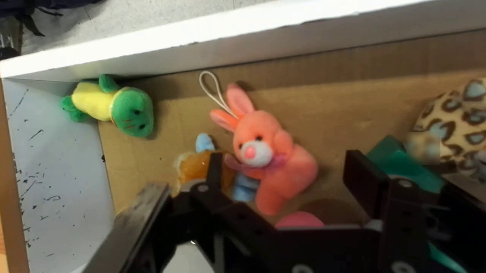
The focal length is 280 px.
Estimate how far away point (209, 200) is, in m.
0.106
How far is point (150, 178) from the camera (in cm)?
25.2
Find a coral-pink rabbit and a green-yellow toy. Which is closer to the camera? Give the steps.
Coral-pink rabbit: pixel (279, 163), depth ≈ 18.1 cm
Green-yellow toy: pixel (105, 101), depth ≈ 21.5 cm
Compare the depths: 18.1 < 21.5
Closer: coral-pink rabbit
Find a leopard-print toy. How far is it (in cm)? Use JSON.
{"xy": [446, 138], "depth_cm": 14.1}
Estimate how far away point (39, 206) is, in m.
0.212
